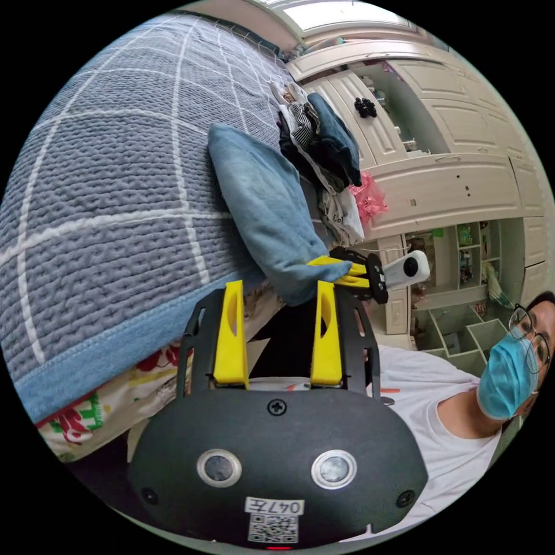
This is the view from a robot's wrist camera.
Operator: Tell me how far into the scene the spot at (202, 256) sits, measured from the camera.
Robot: 6.3in
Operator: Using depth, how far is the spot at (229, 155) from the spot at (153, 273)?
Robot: 6.4in
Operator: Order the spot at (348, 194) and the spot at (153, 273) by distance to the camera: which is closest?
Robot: the spot at (153, 273)
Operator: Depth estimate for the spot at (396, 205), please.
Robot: 31.8in
